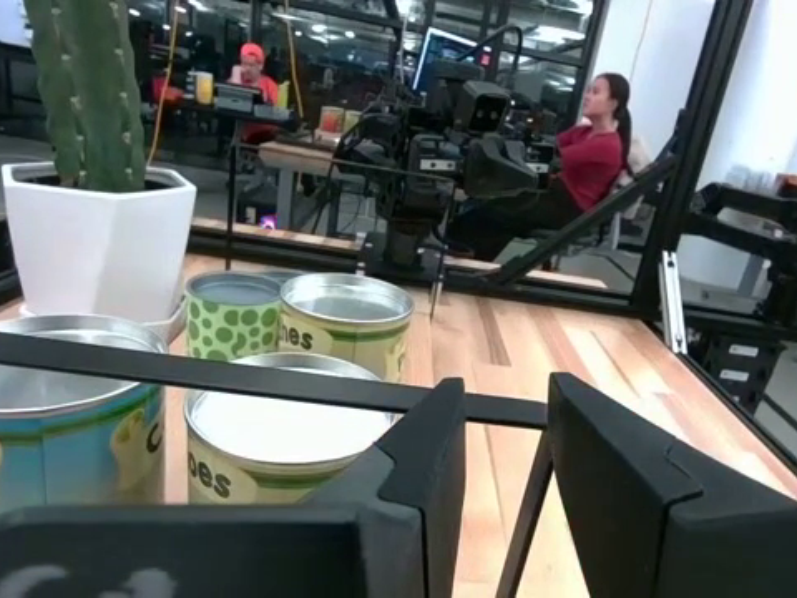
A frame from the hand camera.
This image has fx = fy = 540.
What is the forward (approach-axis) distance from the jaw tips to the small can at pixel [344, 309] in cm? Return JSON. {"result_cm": 16.1}
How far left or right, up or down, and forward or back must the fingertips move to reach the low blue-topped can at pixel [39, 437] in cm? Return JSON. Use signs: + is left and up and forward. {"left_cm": 12.9, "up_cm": -3.2, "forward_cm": 3.3}
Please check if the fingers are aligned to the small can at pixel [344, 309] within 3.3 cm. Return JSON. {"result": false}
